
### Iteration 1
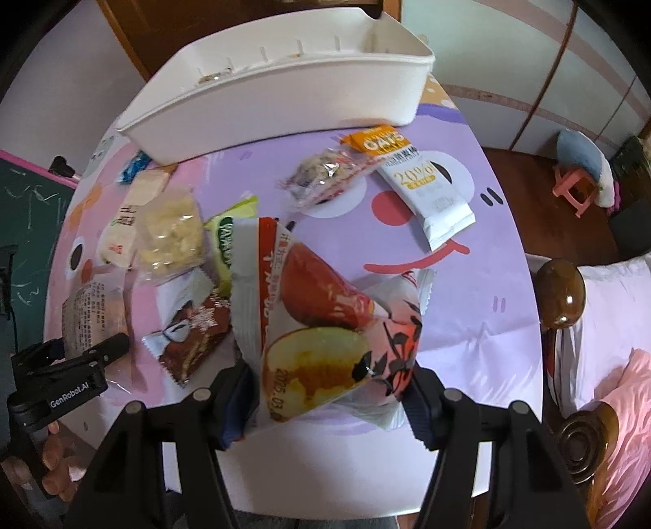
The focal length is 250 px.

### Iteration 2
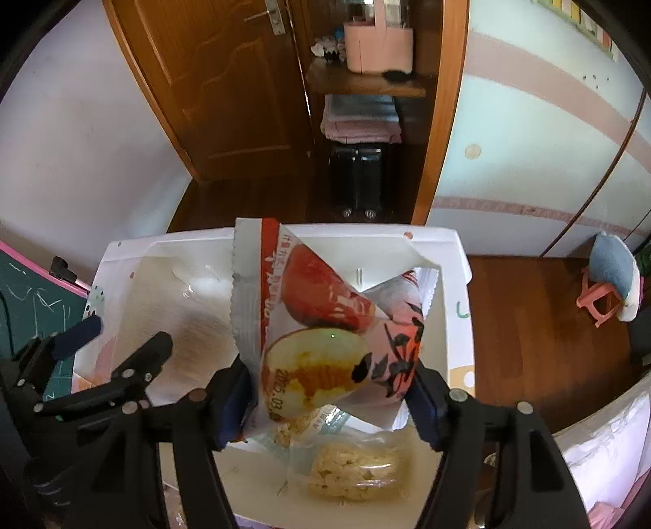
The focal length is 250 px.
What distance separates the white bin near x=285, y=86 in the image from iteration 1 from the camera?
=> Approximately 15.2 cm.
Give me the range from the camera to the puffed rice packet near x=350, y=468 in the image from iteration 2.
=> 16.5 cm.
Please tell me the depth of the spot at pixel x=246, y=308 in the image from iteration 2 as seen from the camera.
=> It's about 8.6 cm away.
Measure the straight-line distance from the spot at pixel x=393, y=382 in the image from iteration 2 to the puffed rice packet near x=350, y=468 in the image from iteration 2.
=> Around 14.7 cm.
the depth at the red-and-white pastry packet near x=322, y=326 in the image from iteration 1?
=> It's 7.6 cm away.
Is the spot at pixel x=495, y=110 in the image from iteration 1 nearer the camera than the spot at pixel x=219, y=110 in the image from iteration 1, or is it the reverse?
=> Closer: the spot at pixel x=219, y=110 in the image from iteration 1
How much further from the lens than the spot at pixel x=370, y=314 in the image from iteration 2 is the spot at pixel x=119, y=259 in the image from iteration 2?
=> Just about 27.4 cm.
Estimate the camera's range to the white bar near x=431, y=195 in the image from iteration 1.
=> Approximately 16.1 cm.
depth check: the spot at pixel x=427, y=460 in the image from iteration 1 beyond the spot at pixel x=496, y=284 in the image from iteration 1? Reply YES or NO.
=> NO.
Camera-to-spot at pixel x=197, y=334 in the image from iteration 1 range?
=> That's 15.6 cm.
